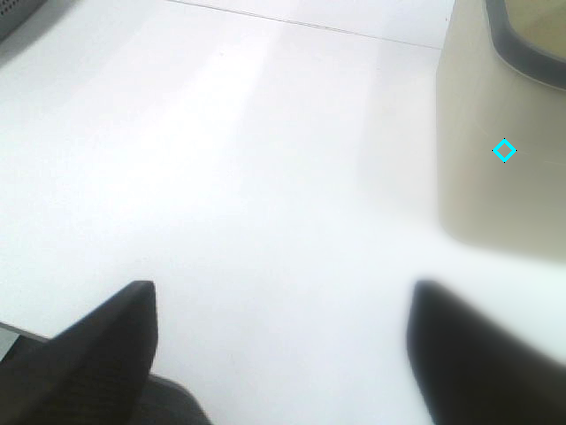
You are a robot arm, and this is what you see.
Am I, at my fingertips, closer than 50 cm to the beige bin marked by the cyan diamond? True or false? True.
